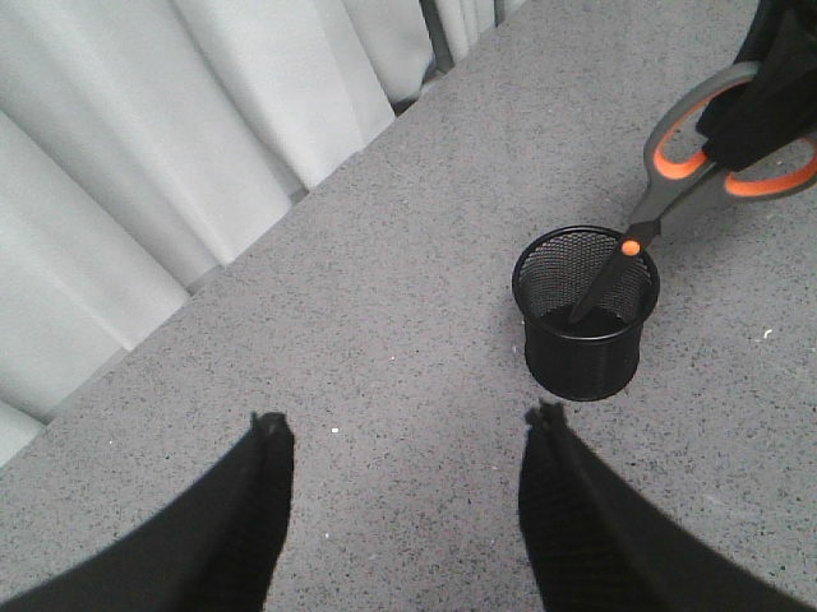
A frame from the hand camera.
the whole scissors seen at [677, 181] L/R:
right
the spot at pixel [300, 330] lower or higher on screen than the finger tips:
higher
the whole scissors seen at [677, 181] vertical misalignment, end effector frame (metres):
up: 0.006
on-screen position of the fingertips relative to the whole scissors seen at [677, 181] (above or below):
below
